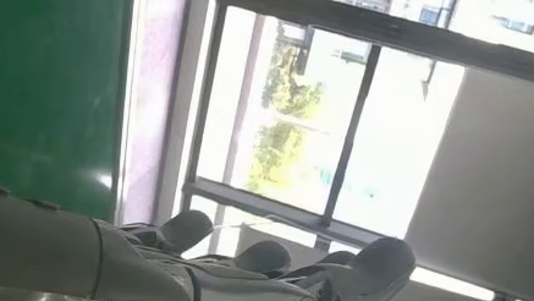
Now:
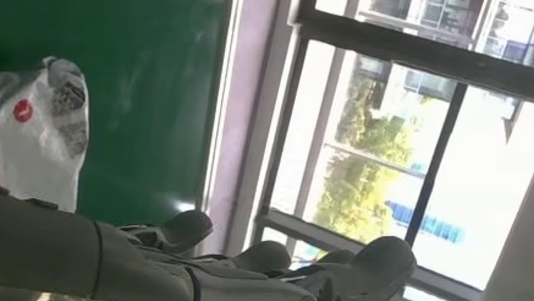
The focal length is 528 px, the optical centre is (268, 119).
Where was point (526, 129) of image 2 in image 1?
[438, 88]
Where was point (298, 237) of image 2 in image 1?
[228, 204]
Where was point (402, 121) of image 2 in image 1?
[325, 86]
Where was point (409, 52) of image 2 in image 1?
[329, 17]
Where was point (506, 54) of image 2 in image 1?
[422, 18]
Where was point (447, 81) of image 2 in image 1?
[366, 45]
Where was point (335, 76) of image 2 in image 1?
[256, 43]
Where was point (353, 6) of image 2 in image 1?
out of view
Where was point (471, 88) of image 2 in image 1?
[385, 50]
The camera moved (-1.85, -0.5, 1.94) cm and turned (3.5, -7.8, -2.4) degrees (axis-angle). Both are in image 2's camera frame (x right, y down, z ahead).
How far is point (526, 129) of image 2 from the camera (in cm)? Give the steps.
In image 1: (438, 88)
Lens distortion: small
Without the rotation = (438, 88) rotated by (-3.5, 7.8, 2.4) degrees = (522, 129)
Shift in x = 522 - 526 = -4 px, too small to triangulate
Depth ~ 291.0 cm
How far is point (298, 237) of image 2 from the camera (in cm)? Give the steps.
In image 1: (228, 204)
Lens distortion: small
Without the rotation = (228, 204) rotated by (-3.5, 7.8, 2.4) degrees = (296, 237)
Shift in x = 296 - 298 = -2 px, too small to triangulate
Depth ~ 353.4 cm
